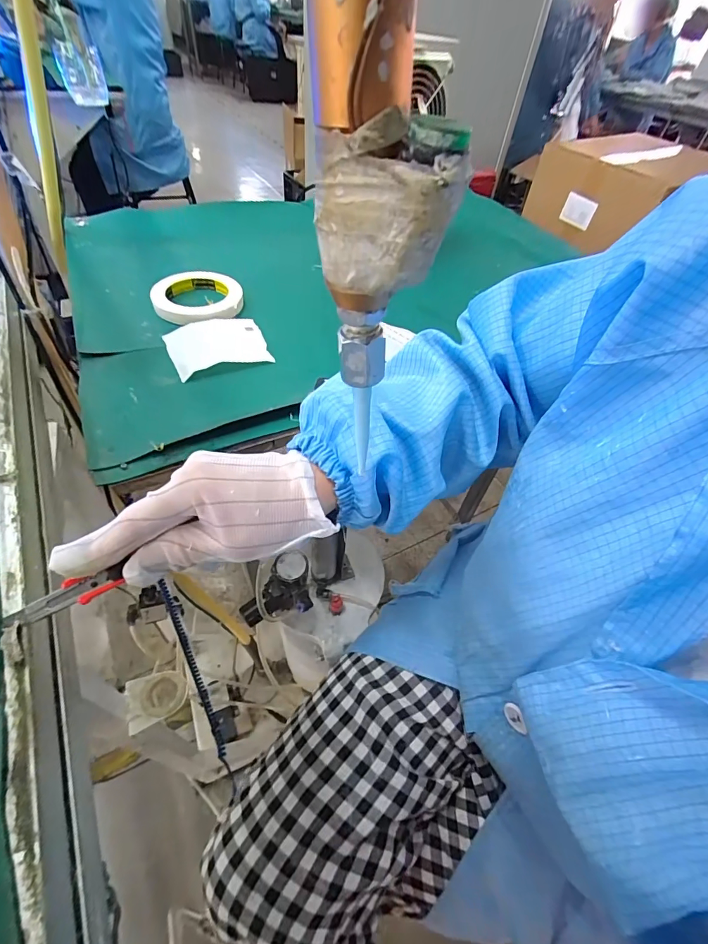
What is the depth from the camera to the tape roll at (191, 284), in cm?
52.1
